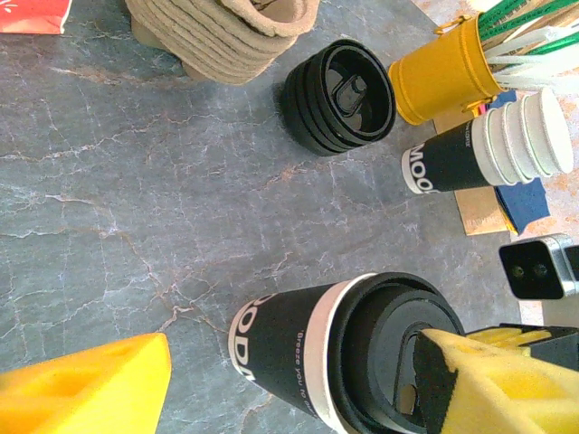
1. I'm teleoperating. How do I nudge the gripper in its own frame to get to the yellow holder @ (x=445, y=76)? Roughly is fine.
right by 0.18 metres; up by 0.04 metres; forward by 0.38 metres
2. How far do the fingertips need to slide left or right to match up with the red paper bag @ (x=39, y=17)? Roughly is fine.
left by 0.14 metres
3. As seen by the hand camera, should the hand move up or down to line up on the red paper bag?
up
